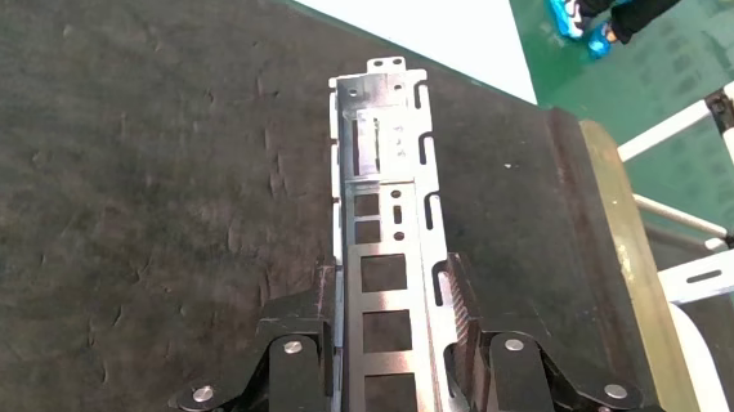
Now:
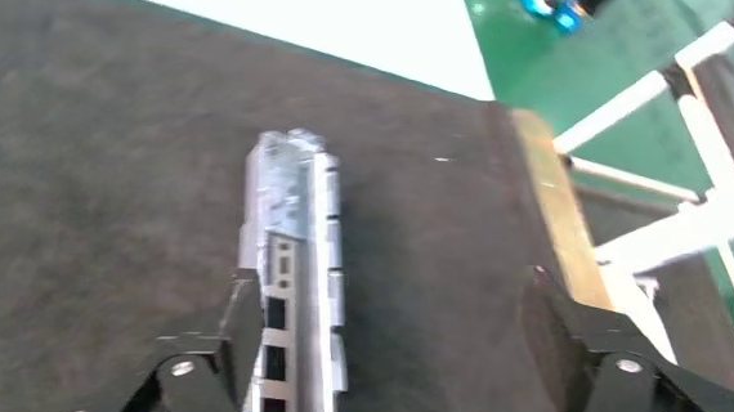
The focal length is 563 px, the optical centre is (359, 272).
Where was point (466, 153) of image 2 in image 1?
[533, 161]
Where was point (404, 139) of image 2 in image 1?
[472, 140]
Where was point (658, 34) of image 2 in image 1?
[685, 65]
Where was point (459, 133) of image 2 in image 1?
[525, 139]
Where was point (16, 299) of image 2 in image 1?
[59, 278]
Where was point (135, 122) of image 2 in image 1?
[198, 94]
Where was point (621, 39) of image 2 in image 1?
[648, 68]
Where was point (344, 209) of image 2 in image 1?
hidden
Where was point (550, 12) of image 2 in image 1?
[581, 35]
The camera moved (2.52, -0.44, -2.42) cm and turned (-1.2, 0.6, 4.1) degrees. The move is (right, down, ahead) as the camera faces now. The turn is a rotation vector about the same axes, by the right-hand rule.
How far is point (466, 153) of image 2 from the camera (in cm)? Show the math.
Match in image 1: (533, 161)
Lens distortion: small
Corrected for the turn = (533, 161) rotated by (1.2, -0.6, -4.1) degrees = (519, 137)
Shift in x = 519 - 466 = 53 px
Pixels from centre = 519 - 359 = 160 px
Depth = (focal length × move right - pixels from centre × move ahead) / shift = (563 × 2.52 - 160 × (-2.42)) / 53 = (1418.76 - (-387.2)) / 53 = 1805.96 / 53 = 34.1 cm
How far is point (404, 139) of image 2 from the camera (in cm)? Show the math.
Match in image 1: (472, 140)
Lens distortion: small
Corrected for the turn = (472, 140) rotated by (1.2, -0.6, -4.1) degrees = (456, 120)
Shift in x = 456 - 404 = 52 px
Pixels from centre = 456 - 359 = 97 px
Depth = (focal length × move right - pixels from centre × move ahead) / shift = (563 × 2.52 - 97 × (-2.42)) / 52 = (1418.76 - (-234.74)) / 52 = 1653.5 / 52 = 31.8 cm
